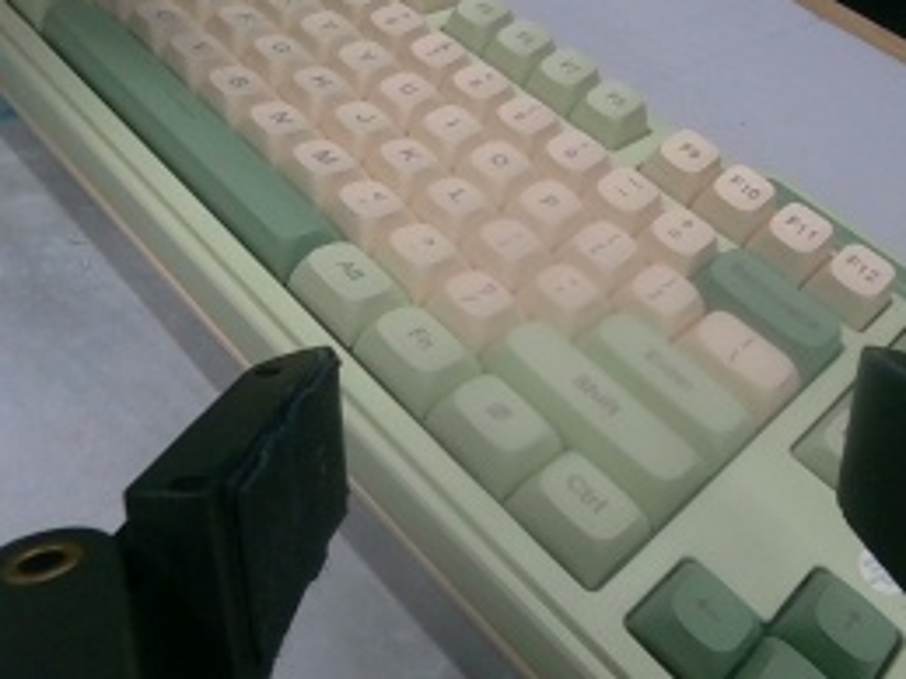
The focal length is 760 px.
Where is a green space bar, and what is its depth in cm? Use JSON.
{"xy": [253, 201], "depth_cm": 17.3}
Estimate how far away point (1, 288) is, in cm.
17.6
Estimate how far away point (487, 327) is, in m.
0.16
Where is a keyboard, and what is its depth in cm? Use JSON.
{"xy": [407, 197], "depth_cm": 19.0}
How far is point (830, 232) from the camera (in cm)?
19.8
